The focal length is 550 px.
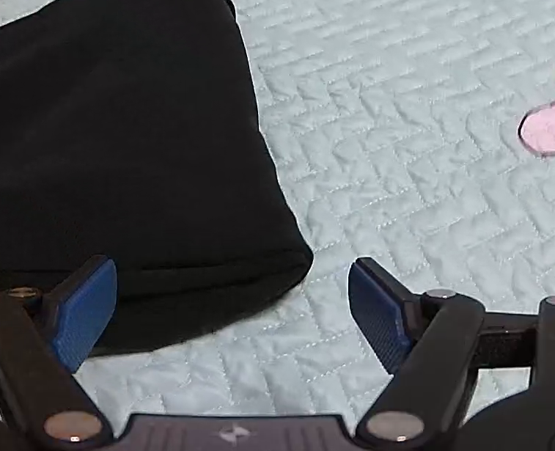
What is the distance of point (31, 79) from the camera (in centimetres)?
29.9

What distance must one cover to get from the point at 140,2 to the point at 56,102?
0.287ft

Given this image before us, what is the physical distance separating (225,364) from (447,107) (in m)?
0.187

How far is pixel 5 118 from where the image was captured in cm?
28.8

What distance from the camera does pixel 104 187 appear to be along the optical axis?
0.247m

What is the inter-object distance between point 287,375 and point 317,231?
0.075 meters

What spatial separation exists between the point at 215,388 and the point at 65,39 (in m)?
0.227

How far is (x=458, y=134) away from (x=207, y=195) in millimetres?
143

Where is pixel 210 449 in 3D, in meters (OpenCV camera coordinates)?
(-0.007, 0.026, 0.058)

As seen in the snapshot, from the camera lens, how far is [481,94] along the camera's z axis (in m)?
0.303

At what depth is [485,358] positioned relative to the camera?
0.294 feet

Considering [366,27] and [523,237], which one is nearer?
[523,237]

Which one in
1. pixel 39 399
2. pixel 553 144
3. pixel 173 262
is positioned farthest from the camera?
pixel 553 144

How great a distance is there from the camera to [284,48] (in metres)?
0.348

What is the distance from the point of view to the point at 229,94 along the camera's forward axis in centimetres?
27.7

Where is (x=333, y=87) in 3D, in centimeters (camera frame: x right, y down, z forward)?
(3.4, -8.3, 32.3)

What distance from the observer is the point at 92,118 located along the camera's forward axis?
274mm

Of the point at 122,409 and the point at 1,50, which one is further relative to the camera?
the point at 1,50

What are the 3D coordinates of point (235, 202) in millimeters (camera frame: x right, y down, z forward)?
(-19, -10, 245)

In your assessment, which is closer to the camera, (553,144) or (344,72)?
(553,144)

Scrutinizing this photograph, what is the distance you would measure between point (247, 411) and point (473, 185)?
0.516 feet

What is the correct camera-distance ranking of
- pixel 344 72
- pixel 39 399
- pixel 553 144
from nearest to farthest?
pixel 39 399
pixel 553 144
pixel 344 72

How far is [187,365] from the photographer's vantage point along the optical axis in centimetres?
24.2
